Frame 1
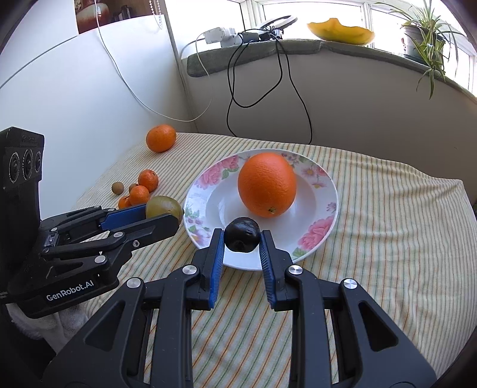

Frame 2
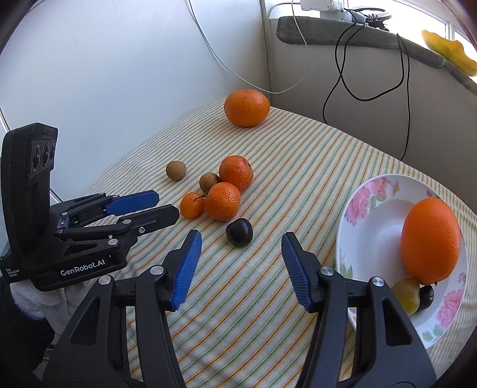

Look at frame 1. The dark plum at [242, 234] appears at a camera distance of 108 millimetres.
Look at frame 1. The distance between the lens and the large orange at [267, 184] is 171 millimetres.
